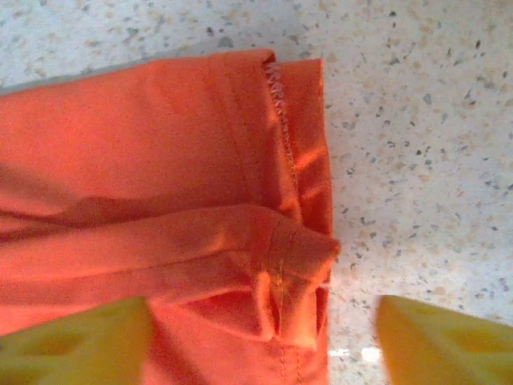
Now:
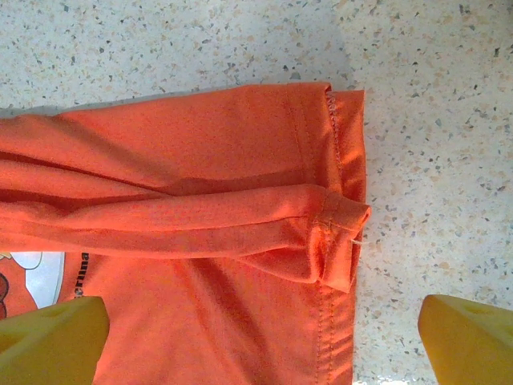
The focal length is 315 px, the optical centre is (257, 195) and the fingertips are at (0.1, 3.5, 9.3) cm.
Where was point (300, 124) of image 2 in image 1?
[234, 115]
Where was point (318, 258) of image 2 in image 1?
[271, 310]
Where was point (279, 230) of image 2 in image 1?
[216, 269]
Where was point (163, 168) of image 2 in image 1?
[51, 187]
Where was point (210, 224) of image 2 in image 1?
[122, 266]
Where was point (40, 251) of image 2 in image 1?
out of view
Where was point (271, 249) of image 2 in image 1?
[207, 296]
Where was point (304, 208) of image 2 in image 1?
[247, 238]
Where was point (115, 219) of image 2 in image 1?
out of view
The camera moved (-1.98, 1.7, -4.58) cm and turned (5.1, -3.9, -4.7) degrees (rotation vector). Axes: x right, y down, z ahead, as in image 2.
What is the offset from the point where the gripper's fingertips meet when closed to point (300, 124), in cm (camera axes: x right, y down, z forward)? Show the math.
Same point in image 1: (234, 115)
Lens distortion: small
Corrected for the turn = (234, 115) rotated by (-5.1, 3.9, 4.7) degrees = (261, 144)
Parallax in x = 261 − 300 = -39 px
Pixels from centre = 261 − 257 = 4 px
Depth = (focal length × move right − pixels from centre × move ahead) / parallax = (315 × (-1.98) − 4 × (-4.58)) / (-39) = (-623.7 − (-18.32)) / (-39) = -605.38 / (-39) = 15.5 cm
Right of the camera = (x − centre x) × depth / focal length = (300 − 257) × 15.5 / 315 = 2.1 cm
Down from the camera = (y − centre y) × depth / focal length = (124 − 195) × 15.5 / 315 = -3.5 cm
Offset = (right, down, depth) − fingertips = (2.1, -3.5, 15.5) − (0.1, 3.5, 9.3) = (2.0, -7.0, 6.2) cm
Between the fingers? no
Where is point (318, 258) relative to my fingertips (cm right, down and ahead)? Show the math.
Same point in image 1: (271, 310)
Lens distortion: small
Corrected for the turn = (271, 310) rotated by (-5.1, 3.9, 4.7) degrees = (282, 345)
Parallax in y = 345 − 258 = 87 px
Pixels from centre = 345 − 195 = 150 px
Depth = (focal length × move down − pixels from centre × move ahead) / parallax = (315 × 1.7 − 150 × (-4.58)) / 87 = (535.5 − (-687)) / 87 = 1222.5 / 87 = 14.1 cm
Right of the camera = (x − centre x) × depth / focal length = (318 − 257) × 14.1 / 315 = 2.7 cm
Down from the camera = (y − centre y) × depth / focal length = (258 − 195) × 14.1 / 315 = 2.8 cm
Offset = (right, down, depth) − fingertips = (2.7, 2.8, 14.1) − (0.1, 3.5, 9.3) = (2.6, -0.7, 4.8) cm
Between the fingers? no
